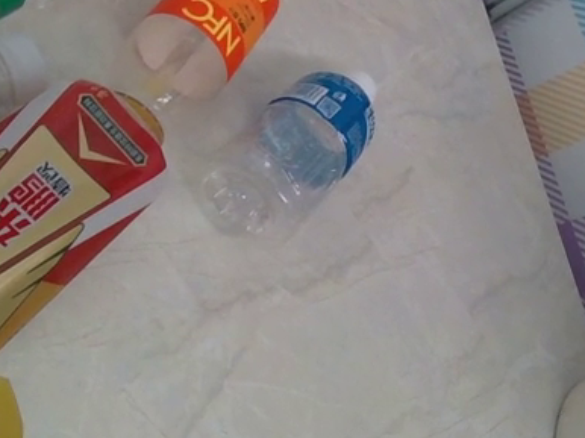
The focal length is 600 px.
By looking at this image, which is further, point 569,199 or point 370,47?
point 569,199

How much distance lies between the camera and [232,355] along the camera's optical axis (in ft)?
1.09

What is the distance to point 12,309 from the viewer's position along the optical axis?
0.703ft

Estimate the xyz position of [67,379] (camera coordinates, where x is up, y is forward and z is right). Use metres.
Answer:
(-0.072, 0.274, -0.101)

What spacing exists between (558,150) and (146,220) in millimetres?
571

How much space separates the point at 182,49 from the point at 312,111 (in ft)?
0.28

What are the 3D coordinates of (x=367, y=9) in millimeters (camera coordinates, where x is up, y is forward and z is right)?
(192, 534, 69)

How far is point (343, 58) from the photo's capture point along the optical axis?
485mm

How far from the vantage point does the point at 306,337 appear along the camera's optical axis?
0.37 m

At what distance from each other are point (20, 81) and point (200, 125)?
12.7 cm

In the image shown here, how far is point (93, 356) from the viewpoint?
284 millimetres

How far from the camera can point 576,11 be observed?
2.286 feet

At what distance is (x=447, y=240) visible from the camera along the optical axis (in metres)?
0.50

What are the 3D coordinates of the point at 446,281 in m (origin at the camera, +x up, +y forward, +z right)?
(-0.050, 0.479, 0.124)

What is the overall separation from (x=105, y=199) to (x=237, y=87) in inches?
7.14

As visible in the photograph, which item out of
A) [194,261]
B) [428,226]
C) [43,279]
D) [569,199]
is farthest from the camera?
[569,199]

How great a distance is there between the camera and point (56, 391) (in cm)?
26.9

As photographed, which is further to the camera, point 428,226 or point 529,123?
point 529,123

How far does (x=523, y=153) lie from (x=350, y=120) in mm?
360

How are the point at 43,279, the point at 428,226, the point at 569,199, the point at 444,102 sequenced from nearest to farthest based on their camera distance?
the point at 43,279 < the point at 428,226 < the point at 444,102 < the point at 569,199

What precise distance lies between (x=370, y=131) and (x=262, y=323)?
0.458ft

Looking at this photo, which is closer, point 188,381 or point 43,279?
point 43,279

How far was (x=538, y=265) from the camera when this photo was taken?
1.925 feet
